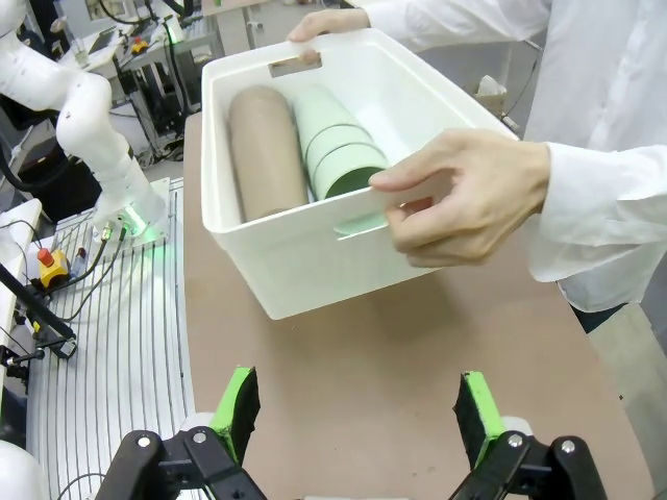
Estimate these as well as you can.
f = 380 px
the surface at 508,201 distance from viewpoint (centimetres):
24
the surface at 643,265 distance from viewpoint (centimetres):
46
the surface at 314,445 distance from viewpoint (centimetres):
45
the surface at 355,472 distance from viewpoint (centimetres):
42
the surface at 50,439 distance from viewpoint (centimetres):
58
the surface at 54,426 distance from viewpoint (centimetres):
59
